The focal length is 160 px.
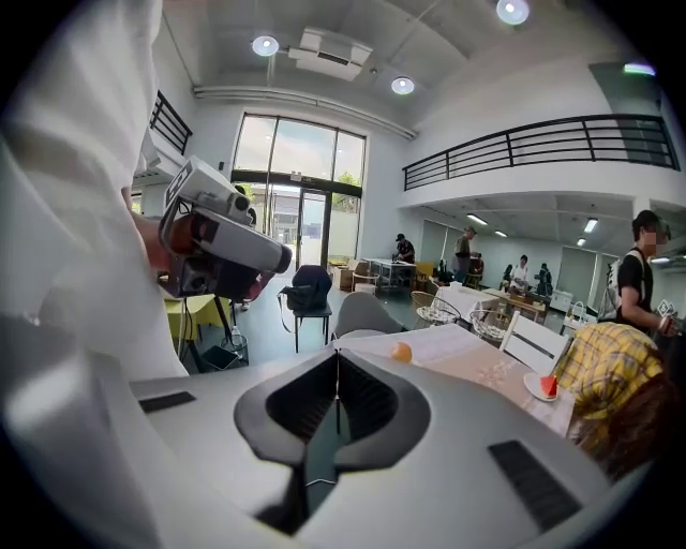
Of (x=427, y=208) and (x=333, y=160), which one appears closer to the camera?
(x=333, y=160)

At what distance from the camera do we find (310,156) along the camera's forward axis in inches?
154.35

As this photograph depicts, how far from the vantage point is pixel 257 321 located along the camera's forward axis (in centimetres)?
211.2

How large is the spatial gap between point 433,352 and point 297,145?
5.189m

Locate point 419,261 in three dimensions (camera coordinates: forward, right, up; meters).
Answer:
(5.440, 2.737, 0.331)

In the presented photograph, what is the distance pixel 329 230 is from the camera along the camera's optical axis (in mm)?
4510

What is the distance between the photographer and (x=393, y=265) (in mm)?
3542

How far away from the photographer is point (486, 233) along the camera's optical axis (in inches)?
178.15

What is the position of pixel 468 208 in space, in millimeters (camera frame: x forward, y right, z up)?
(3751, 3575, 1751)

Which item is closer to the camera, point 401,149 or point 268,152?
point 268,152

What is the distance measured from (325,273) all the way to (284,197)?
10.528 ft

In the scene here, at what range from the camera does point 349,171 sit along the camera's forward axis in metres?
4.389

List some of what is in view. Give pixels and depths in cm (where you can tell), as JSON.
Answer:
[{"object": "orange food", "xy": [401, 351], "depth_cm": 46.9}, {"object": "red wedge", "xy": [547, 385]}]

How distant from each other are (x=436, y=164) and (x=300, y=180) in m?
3.663

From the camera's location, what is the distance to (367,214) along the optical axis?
178.69 inches

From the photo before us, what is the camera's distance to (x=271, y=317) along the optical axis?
2.260m

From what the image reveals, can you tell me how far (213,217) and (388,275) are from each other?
3.734 m

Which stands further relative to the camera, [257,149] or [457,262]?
[257,149]
